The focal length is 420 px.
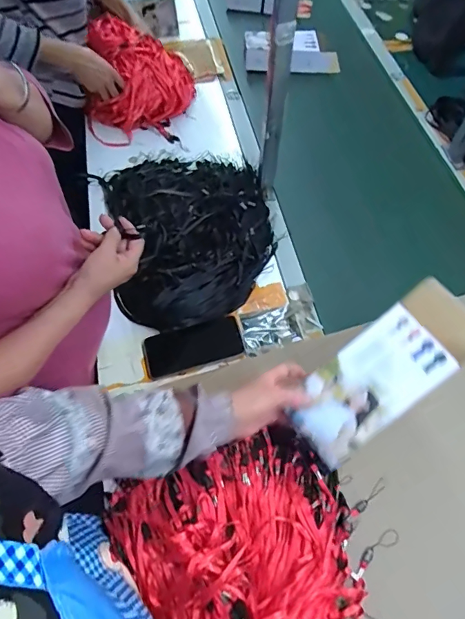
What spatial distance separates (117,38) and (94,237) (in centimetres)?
64.5

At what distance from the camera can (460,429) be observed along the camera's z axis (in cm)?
61.0

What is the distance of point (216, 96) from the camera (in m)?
1.114

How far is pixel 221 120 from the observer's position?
1.151 meters

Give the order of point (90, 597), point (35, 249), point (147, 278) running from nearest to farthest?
point (90, 597) → point (35, 249) → point (147, 278)

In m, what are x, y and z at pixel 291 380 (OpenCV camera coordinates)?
(0.077, 0.093, 0.551)

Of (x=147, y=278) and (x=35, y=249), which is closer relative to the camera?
(x=35, y=249)

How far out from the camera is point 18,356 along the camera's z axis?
487 mm

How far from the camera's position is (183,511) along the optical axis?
20.33 inches

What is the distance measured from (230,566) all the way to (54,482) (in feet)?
0.795

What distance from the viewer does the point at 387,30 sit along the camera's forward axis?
48.47 inches

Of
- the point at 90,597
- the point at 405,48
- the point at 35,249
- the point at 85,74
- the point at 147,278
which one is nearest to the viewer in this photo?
the point at 90,597

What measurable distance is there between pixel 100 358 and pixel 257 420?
330 mm

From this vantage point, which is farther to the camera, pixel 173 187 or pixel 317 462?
pixel 173 187

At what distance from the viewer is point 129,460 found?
17.22 inches

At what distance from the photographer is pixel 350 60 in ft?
3.600

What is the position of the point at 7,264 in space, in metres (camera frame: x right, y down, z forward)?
(-0.244, -0.049, 0.456)

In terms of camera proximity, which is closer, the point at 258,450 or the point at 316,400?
the point at 316,400

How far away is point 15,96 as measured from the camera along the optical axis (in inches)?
20.04

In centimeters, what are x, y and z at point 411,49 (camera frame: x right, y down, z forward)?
(49.5, -71.9, 116.2)

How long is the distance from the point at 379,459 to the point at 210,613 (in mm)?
305

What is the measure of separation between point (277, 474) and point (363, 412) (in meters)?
0.151

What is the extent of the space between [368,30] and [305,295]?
889 millimetres
